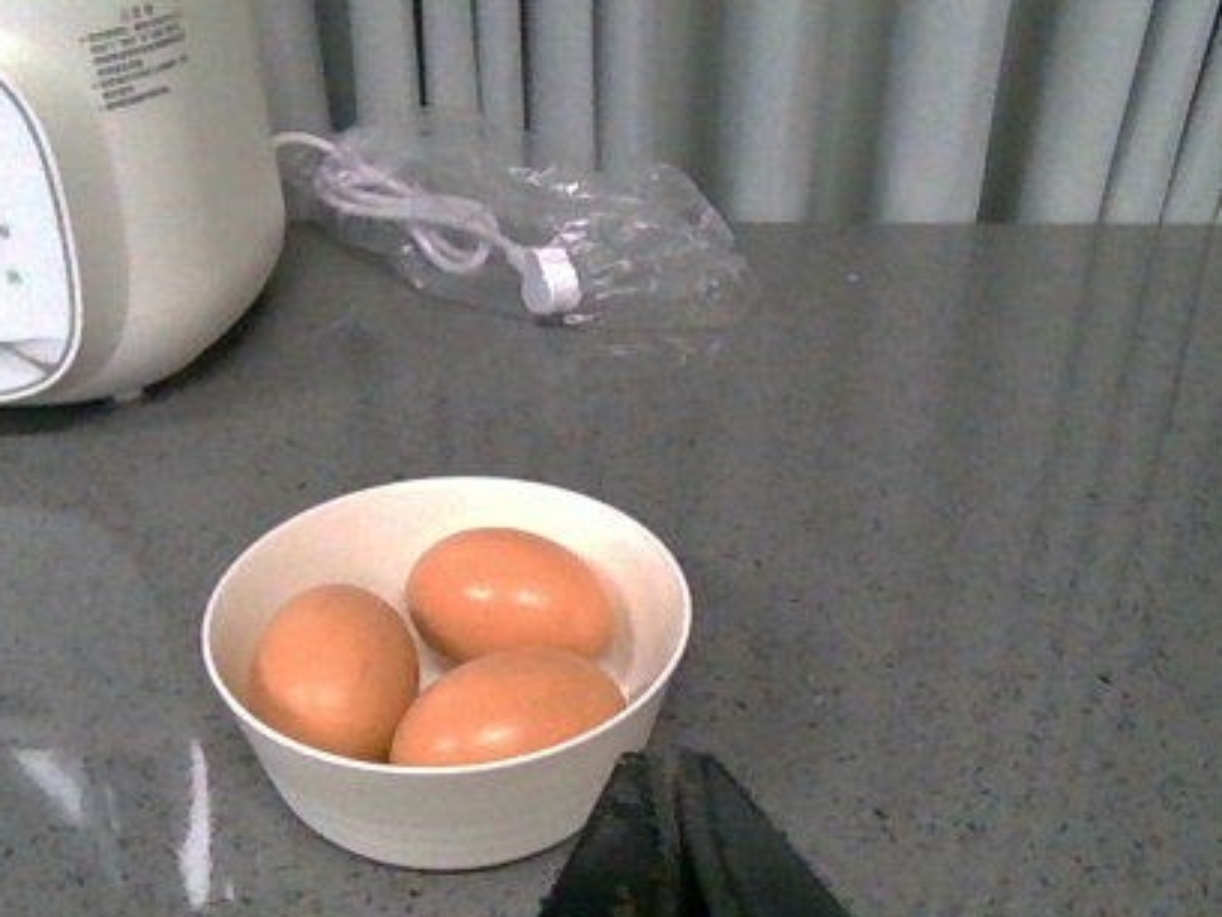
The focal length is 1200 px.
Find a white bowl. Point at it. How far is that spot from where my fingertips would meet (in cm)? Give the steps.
Where the fingertips would meet: pixel (638, 787), depth: about 10.0 cm
White bowl: pixel (477, 816), depth: about 25.9 cm
Forward = object depth - fingertip depth = 25.9 - 10.0 = 15.9 cm
Right of the fingertips: about -2.2 cm
Down from the fingertips: about 4.2 cm
Straight-line distance = sqrt(forward^2 + right^2 + down^2) = sqrt(15.9^2 + (-2.2)^2 + 4.2^2) = 16.6 cm
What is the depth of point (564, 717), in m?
0.27
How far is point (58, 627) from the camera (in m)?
0.36
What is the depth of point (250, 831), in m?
0.29
